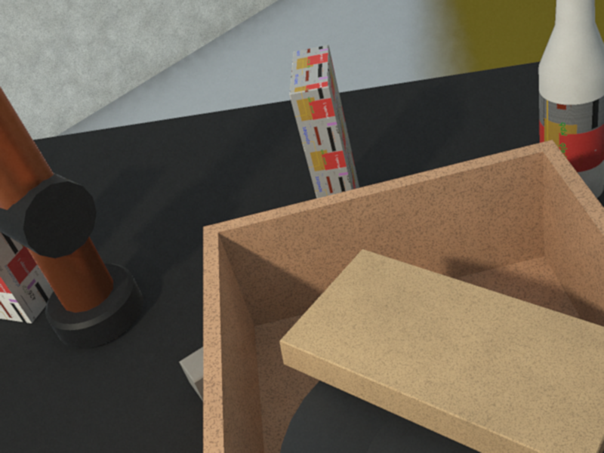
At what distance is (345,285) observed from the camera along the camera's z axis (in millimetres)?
505

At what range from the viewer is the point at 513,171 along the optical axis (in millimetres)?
585

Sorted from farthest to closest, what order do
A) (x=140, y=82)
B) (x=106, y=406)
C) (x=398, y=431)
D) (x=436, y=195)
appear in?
(x=140, y=82), (x=106, y=406), (x=436, y=195), (x=398, y=431)

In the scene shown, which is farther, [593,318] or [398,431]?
[593,318]

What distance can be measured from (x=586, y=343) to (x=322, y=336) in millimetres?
164

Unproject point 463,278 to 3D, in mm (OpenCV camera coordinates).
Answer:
(149, 48, 650)

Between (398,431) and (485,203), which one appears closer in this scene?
(398,431)

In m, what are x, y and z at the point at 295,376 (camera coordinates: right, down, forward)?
(-0.005, 0.128, 0.605)

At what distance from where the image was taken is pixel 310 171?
680 millimetres

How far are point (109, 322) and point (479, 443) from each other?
396 mm

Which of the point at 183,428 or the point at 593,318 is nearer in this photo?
the point at 593,318

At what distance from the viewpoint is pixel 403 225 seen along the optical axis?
60.7 centimetres

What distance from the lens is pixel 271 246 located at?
1.986 ft

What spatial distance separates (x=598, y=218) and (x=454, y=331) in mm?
142

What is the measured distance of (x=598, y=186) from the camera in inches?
27.12

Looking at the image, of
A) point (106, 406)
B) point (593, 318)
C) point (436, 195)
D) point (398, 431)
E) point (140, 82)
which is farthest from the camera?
point (140, 82)

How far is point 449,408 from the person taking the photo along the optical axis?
40.9cm

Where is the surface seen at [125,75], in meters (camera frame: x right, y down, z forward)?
(-0.765, -0.657, 3.069)

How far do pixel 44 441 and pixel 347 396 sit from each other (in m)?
0.303

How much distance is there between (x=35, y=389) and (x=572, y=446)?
490 mm

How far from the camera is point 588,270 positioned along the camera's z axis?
53.8 cm

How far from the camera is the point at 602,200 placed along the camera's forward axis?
0.692 m

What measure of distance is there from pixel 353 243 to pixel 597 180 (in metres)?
0.257
